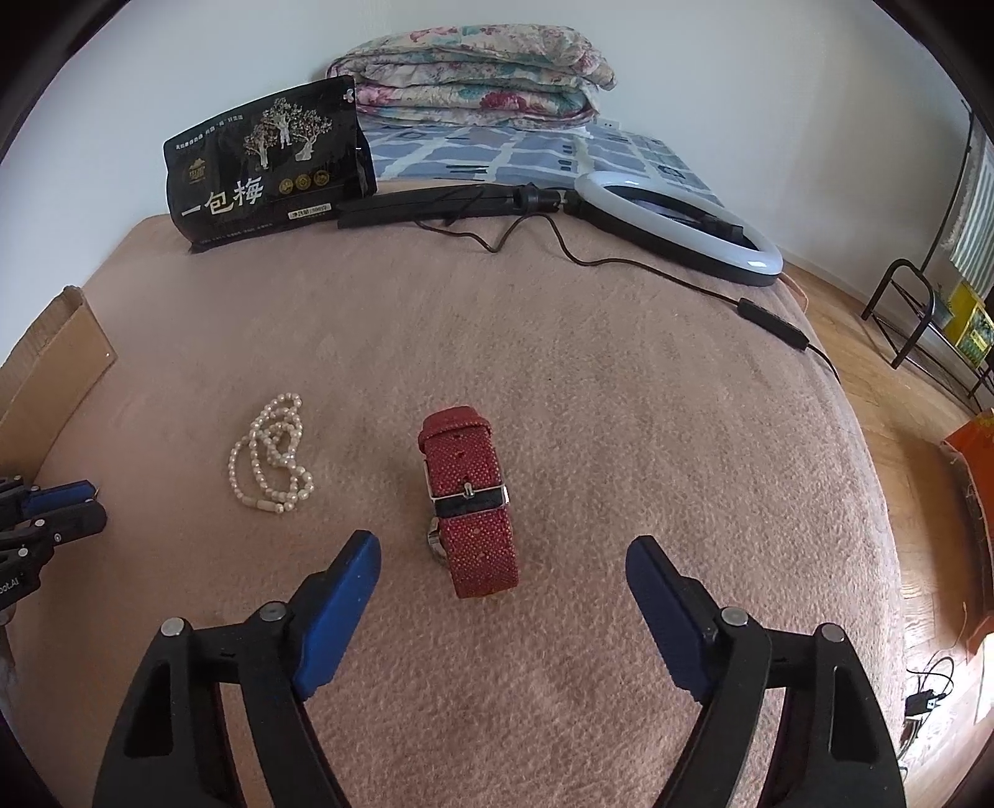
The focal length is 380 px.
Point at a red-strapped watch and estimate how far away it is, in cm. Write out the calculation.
Position in the image: (467, 492)
Opposite edges: (434, 506), (507, 496)
Size in the image = sqrt((507 - 434)^2 + (506 - 496)^2) = 74 px
Physical size: about 1.9 cm
Depth = focal length * physical size / size in the image = 380 * 1.9 / 74 = 9.8 cm
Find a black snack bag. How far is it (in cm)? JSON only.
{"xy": [274, 164], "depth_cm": 25.5}
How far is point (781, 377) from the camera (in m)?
0.210
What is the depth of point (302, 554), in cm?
13.0
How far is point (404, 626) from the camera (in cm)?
11.8
